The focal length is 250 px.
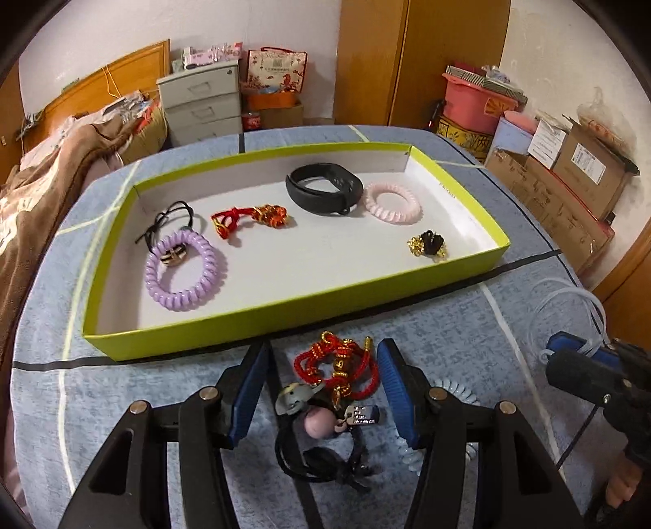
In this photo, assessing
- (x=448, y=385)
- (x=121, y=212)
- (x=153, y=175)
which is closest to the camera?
(x=448, y=385)

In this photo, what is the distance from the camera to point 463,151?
0.311 meters

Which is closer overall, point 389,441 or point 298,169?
point 389,441

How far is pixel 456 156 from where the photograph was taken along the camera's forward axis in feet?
0.960

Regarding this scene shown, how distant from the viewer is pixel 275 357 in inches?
4.80

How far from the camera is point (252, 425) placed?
0.332 feet

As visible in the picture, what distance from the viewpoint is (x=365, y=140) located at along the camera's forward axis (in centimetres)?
28.2

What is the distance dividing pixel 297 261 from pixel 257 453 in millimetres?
114

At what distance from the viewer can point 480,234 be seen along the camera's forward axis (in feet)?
0.558

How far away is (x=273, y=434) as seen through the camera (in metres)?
0.099

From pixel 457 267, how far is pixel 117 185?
14.37 inches

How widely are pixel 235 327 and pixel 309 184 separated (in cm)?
14.9

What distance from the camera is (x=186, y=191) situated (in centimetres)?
18.8

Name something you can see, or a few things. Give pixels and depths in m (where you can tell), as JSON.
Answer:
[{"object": "black watch band", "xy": [324, 191]}, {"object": "pink ball", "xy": [317, 423], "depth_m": 0.095}, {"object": "pink coil tie", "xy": [393, 203]}, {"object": "pale coil", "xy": [464, 394]}, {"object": "red cord bracelet", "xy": [236, 215]}, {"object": "lime-green tray", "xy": [212, 330], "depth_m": 0.106}]

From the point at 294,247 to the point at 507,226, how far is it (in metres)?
0.220

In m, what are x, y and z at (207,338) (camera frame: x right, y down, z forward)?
(-0.056, 0.028, 0.111)

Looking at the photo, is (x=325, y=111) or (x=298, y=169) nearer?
(x=298, y=169)

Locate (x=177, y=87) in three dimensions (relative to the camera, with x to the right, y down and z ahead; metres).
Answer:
(-0.658, -0.877, 0.740)
